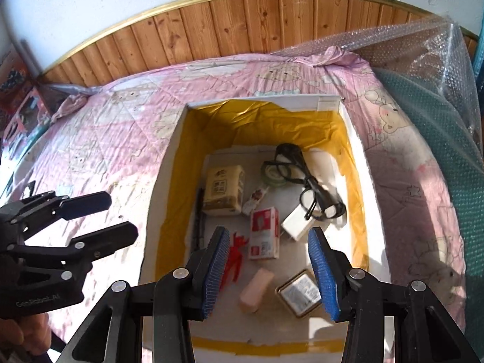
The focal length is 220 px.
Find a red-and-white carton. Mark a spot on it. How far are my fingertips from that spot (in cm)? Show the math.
Where the fingertips would meet: at (267, 236), depth ≈ 12.9 cm
Red-and-white carton: at (265, 237), depth ≈ 26.8 cm
Ahead = object depth - fingertip depth = 26.8 - 12.9 = 13.9 cm
Right of the fingertips ≈ -0.3 cm
Down from the fingertips ≈ 4.0 cm
Total distance = √(ahead² + right² + down²) = √(13.9² + (-0.3)² + 4.0²) = 14.5 cm
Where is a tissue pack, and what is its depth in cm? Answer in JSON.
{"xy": [224, 190], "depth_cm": 30.2}
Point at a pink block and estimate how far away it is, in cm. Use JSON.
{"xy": [256, 289], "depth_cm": 22.1}
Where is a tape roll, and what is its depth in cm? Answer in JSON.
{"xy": [274, 174], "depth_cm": 33.1}
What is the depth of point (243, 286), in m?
0.25
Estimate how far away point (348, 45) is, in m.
0.48
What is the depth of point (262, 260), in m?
0.27
